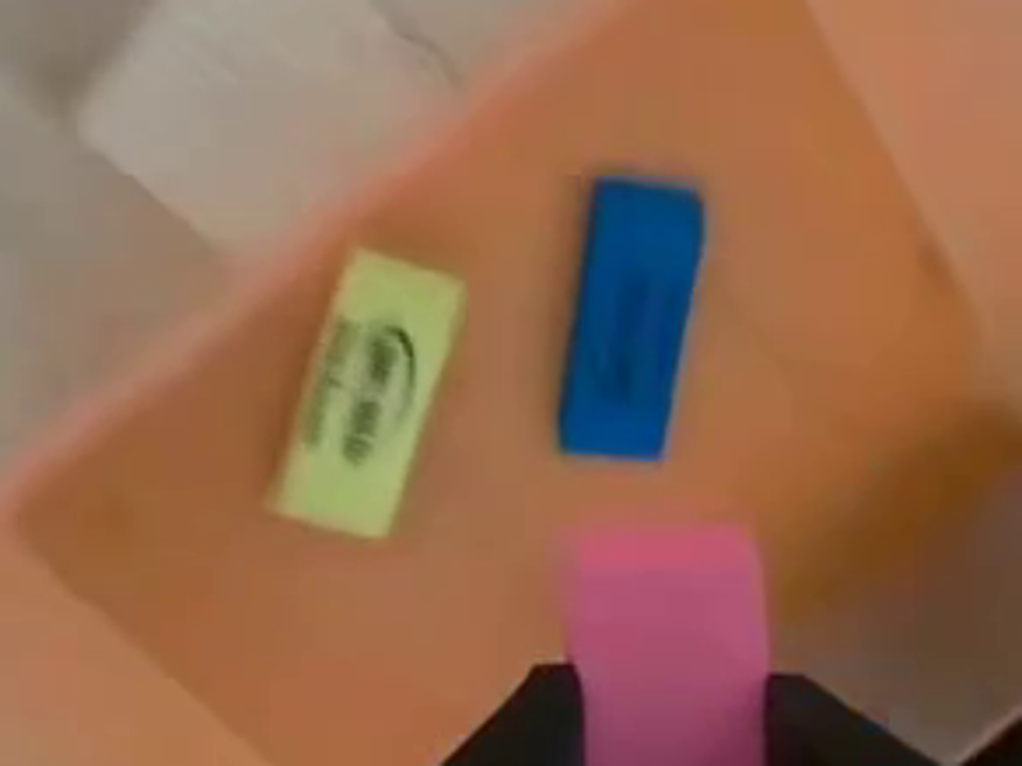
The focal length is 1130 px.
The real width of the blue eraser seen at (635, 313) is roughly 2.1 centimeters.
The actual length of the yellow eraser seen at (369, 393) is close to 5.2 centimeters.
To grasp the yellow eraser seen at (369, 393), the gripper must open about 2.2 centimeters.
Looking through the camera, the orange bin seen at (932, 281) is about 23.3 centimeters away.
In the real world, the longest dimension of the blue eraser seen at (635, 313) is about 5.4 centimeters.
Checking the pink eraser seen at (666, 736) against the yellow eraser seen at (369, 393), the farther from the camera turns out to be the yellow eraser.
